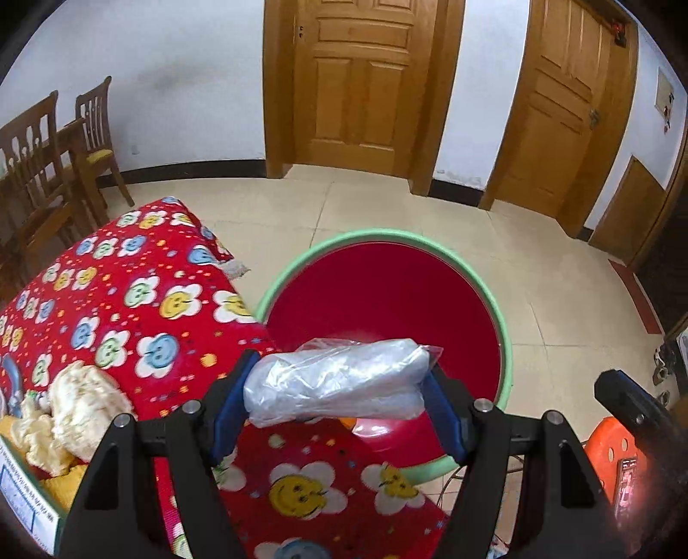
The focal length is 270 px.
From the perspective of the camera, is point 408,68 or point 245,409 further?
point 408,68

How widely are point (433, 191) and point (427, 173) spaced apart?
0.124m

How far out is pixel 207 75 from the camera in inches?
39.42

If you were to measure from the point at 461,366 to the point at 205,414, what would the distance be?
281mm

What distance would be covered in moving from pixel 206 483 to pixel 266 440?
91 mm

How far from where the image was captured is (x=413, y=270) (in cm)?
29.8

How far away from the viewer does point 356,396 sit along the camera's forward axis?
0.287 feet

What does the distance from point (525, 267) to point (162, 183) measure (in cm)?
235.8

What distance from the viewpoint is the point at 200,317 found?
171 mm

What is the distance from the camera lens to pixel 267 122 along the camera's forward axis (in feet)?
4.043

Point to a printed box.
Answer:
(22, 486)

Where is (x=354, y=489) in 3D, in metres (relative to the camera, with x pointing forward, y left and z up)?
(0.107, -0.007, -0.105)

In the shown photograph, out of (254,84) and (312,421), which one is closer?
(312,421)

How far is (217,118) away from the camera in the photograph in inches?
47.99

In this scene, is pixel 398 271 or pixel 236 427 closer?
pixel 236 427

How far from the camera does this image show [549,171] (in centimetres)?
130.3

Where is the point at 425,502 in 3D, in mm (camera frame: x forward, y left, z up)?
(103, -47, -120)

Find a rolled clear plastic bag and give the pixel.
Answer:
(340, 379)

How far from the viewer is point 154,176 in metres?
1.497
